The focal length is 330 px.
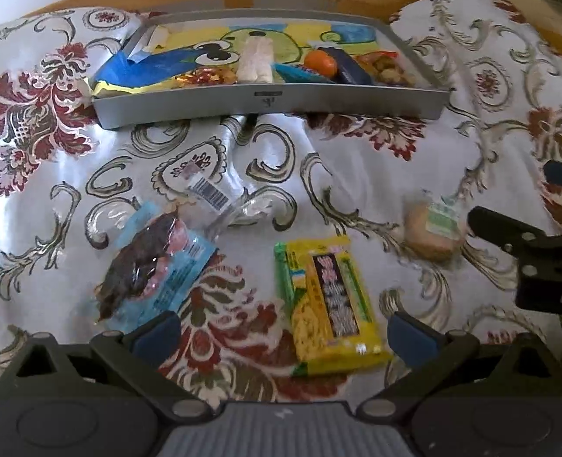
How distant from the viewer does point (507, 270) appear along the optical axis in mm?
212

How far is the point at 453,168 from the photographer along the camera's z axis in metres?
0.26

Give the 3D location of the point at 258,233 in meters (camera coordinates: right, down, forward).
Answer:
(-0.017, 0.004, 0.242)

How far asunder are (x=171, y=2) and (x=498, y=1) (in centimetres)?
49.7

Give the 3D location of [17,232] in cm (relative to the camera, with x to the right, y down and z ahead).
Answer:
(-21.8, 0.2, 20.2)

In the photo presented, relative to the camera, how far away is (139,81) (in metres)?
0.31

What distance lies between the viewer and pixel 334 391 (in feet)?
0.53

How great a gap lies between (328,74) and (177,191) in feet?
0.66

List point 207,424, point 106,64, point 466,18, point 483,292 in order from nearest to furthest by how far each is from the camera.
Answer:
1. point 207,424
2. point 483,292
3. point 106,64
4. point 466,18

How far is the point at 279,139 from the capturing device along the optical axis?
0.26 metres

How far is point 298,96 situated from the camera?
0.27m

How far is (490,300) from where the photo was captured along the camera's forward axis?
7.82 inches

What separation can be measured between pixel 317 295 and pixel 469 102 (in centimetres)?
27.9

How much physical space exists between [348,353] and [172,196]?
0.16m

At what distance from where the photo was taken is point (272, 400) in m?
0.16

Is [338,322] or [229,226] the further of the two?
[229,226]

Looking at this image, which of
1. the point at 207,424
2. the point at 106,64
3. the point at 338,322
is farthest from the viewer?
the point at 106,64

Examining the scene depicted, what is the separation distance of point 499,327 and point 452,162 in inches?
6.04

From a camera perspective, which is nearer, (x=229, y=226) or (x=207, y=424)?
(x=207, y=424)

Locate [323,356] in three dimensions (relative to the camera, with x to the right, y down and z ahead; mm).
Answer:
(24, 70, 168)

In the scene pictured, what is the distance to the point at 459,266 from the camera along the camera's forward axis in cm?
22.3

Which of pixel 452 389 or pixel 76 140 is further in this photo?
pixel 76 140

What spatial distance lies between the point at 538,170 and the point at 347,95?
205mm
